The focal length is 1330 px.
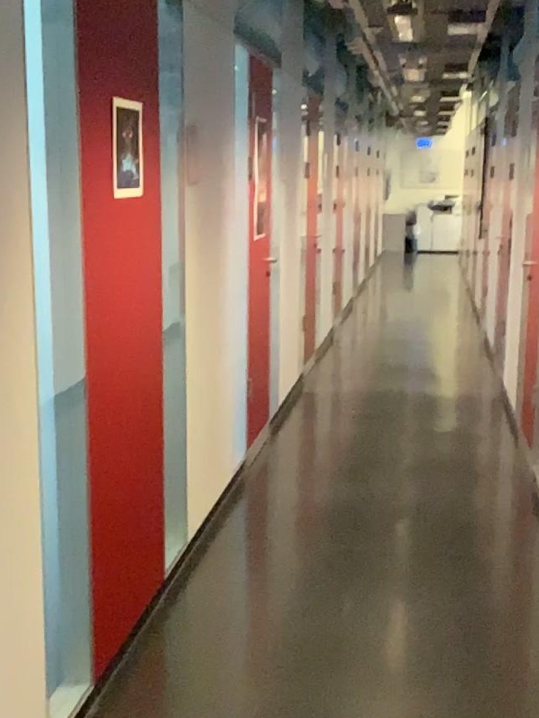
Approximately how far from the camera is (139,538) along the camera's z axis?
4448 mm

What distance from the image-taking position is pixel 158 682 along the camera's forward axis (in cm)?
410

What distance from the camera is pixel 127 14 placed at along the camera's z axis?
422 cm

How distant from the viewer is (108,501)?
413 cm

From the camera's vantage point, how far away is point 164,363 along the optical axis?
467cm

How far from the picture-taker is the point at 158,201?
449 cm

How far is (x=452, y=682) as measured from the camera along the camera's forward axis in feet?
13.3
